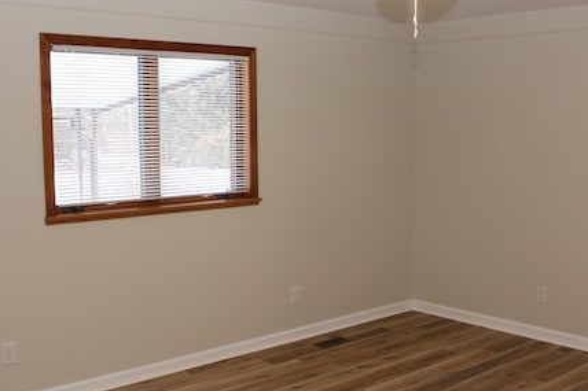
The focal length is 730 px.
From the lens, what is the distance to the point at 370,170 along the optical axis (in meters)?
5.84

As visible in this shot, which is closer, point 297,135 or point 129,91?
point 129,91

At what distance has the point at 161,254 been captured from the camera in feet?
15.2

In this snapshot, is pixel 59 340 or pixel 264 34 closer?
pixel 59 340

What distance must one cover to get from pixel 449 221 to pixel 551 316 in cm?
112

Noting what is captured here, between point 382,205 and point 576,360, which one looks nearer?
point 576,360

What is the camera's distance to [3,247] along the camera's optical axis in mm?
4009

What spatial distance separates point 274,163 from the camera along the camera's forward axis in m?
5.19

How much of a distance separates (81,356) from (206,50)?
206 cm

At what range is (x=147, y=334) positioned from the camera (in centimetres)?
461

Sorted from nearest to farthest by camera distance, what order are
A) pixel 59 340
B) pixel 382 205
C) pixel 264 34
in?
1. pixel 59 340
2. pixel 264 34
3. pixel 382 205

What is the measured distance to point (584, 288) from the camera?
512 cm

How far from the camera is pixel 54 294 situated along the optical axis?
421 centimetres

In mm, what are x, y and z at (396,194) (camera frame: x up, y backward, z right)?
(11, -6055, 849)

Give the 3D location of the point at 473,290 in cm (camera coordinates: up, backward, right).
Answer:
(-76, -582, 144)

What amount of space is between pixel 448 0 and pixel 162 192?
2265mm

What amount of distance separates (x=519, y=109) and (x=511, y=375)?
6.53 feet

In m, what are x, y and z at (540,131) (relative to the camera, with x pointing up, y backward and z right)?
(0.47, -5.31, 1.80)

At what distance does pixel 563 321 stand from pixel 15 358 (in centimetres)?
370

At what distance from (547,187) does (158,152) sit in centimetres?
278

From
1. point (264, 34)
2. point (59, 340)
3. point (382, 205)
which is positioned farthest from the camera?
point (382, 205)

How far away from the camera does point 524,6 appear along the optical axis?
16.5 ft

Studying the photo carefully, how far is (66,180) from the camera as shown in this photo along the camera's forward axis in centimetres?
425
